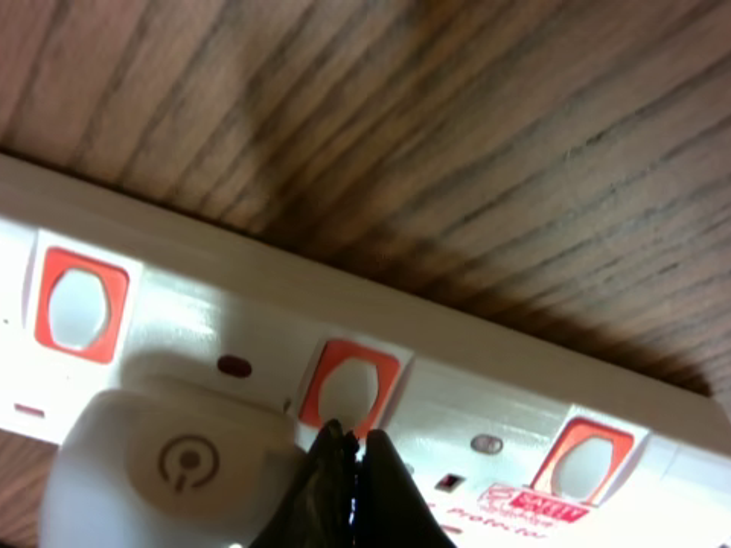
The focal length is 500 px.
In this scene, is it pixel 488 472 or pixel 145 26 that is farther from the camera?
pixel 488 472

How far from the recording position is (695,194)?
0.295 ft

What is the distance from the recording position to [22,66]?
8.7cm

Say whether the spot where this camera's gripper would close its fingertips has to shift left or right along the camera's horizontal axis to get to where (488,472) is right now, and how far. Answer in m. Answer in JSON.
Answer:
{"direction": "right", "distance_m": 0.028}

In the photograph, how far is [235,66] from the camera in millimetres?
84

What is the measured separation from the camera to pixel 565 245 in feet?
0.327

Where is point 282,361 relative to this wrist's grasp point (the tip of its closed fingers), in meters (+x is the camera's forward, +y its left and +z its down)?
(0.001, 0.015, -0.017)

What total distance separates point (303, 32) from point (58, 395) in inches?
3.52

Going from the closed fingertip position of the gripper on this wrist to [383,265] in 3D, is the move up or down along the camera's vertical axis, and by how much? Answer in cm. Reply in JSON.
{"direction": "up", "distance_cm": 3.6}

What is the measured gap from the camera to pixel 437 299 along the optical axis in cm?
11.2

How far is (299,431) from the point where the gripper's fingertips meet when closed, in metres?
0.015

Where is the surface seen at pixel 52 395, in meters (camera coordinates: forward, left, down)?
(0.105, 0.067, 0.026)

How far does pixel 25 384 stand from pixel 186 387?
0.038m

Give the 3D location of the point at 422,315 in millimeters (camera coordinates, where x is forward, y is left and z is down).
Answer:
(105, -12, 9)

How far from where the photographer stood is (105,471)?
7.5 centimetres

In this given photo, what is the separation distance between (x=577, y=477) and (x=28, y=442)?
0.600 feet

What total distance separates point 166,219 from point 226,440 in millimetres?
45

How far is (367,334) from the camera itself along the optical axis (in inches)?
3.77

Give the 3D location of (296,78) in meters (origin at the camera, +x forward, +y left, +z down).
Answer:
(0.084, 0.012, -0.033)

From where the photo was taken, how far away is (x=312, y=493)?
0.067m

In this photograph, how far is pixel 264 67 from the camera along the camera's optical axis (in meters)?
0.083

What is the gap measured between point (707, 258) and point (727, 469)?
49 mm

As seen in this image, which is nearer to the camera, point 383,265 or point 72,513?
point 72,513

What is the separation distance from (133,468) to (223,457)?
0.044 ft

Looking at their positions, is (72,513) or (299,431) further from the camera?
(299,431)
